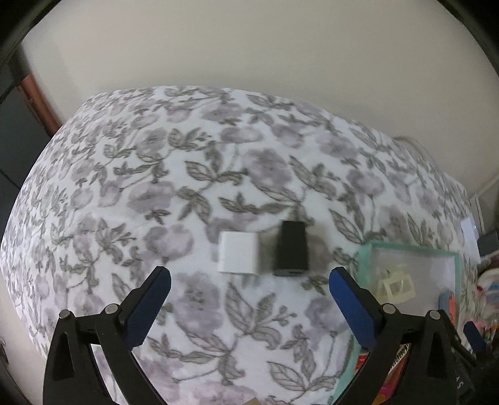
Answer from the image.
Question: How far is the black charger block at [291, 249] from where the picture was taken?
Answer: 17.0 centimetres

Question: How much jaw opening does the white charger block at [238, 253] require?
Answer: 4.0 centimetres

